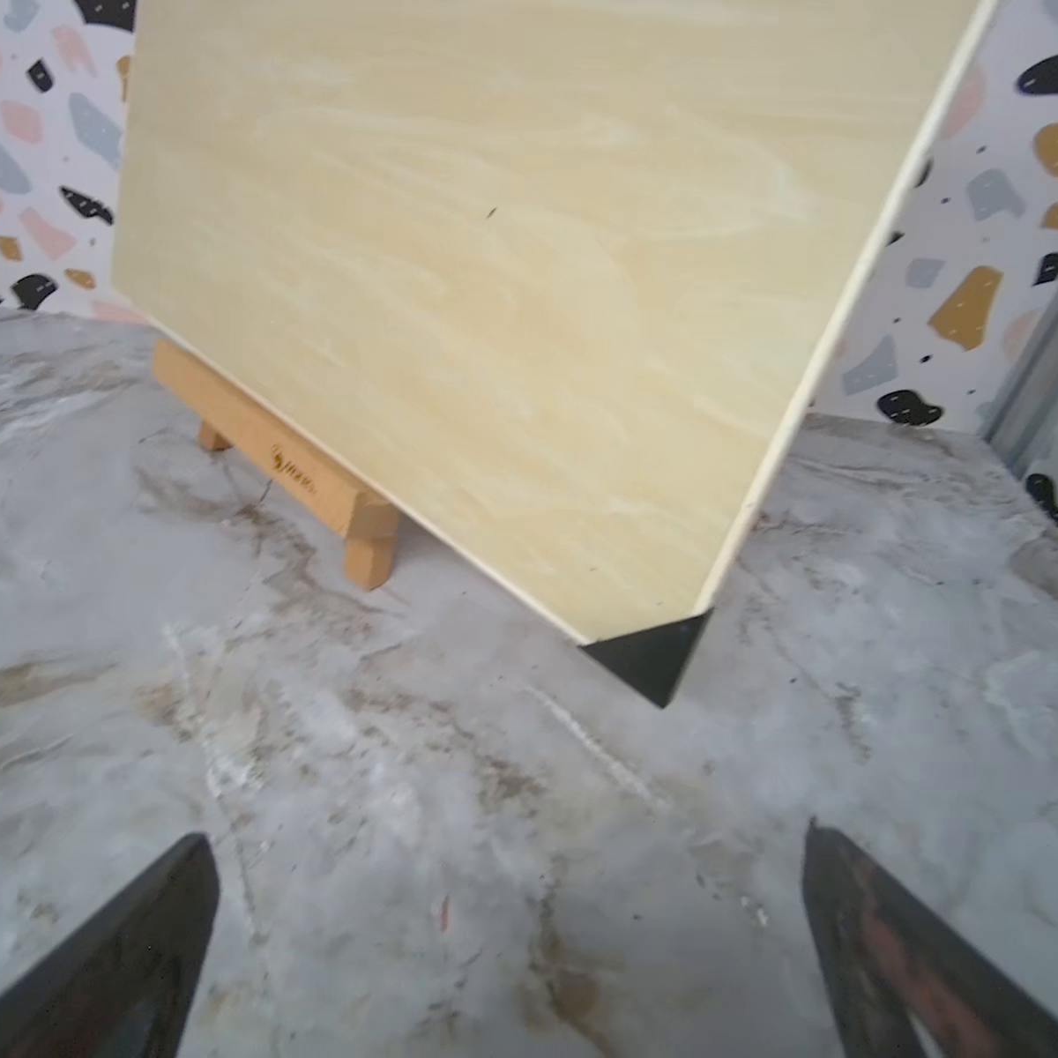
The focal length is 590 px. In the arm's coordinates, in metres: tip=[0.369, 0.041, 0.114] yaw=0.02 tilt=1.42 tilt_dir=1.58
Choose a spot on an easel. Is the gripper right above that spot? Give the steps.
Easel: at (292, 460)
Going straight down, the gripper lands: below the picture
Gap right in the picture ≈ -0.095 m
Gap up in the picture ≈ 0.179 m
Picture right, in the arm's axes = (cos(yaw), sin(yaw)) = (cos(0.02), sin(0.02)) = (1.000, 0.020)
Picture up, in the arm's axes = (-sin(yaw), cos(yaw)) = (-0.020, 1.000)
Move = gap right × picture right + gap up × picture up = -0.095 × (1.000, 0.020) + 0.179 × (-0.020, 1.000) = (-0.099, 0.177) m
New position = tip + move = (0.369, 0.041) + (-0.099, 0.177) = (0.270, 0.218) m
Distance to move = √((-0.099)² + 0.177²) = 0.203 m
Lined up (within 0.02 m)? 0.203 ≥ 0.02, so no
